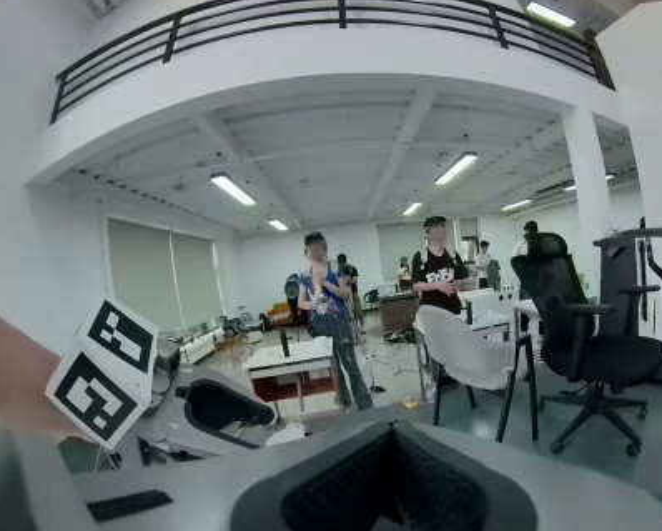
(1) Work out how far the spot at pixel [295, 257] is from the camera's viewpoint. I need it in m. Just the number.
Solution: 5.56
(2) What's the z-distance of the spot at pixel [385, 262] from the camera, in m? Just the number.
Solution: 4.86
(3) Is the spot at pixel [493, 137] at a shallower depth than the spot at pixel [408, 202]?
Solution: Yes
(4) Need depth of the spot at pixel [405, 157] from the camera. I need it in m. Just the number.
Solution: 3.47
